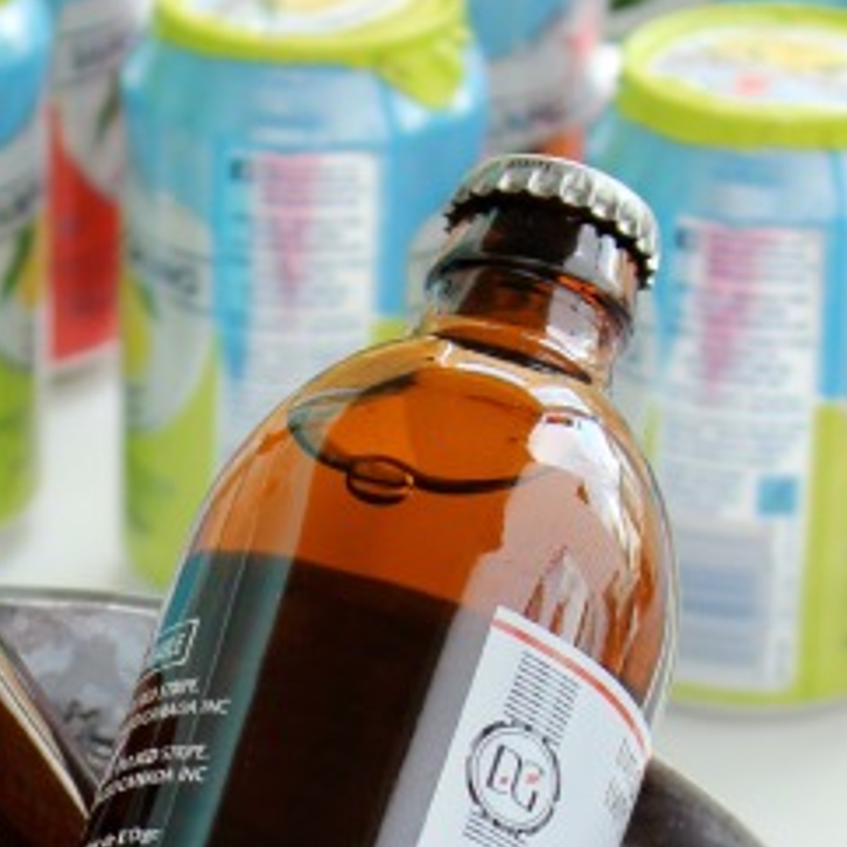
Prompt: Range to the aluminum soda can at pixel x=789, y=337?
Response: From the viewpoint of this photo, the aluminum soda can at pixel x=789, y=337 is 45.9 inches away.

Prompt: Answer this for the image: the spot at x=474, y=376 closer to the camera than the spot at x=250, y=194? Answer yes or no.
Response: yes

Prompt: The bottle with white label at pixel x=351, y=831 is how far from the camera?
Response: The distance from the camera to the bottle with white label at pixel x=351, y=831 is 33.8 inches.

Prompt: How far away does the spot at x=705, y=393 sit from the point where this was shot?
Response: The depth of the spot at x=705, y=393 is 46.4 inches.

